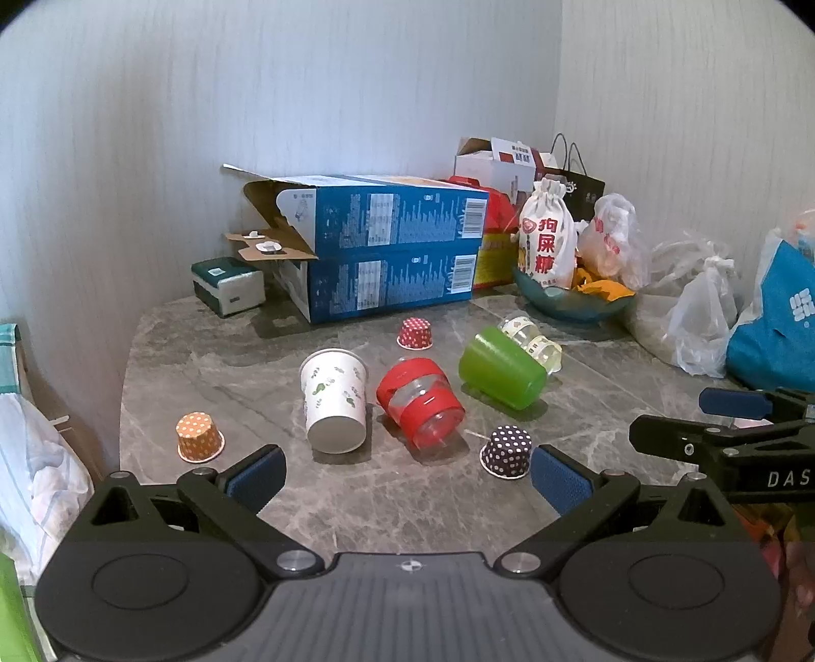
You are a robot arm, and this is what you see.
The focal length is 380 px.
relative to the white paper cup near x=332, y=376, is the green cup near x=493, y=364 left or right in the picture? Right.
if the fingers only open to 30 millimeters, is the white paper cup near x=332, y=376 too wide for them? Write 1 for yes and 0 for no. 1
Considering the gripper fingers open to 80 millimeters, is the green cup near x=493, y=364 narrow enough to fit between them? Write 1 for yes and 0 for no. 1
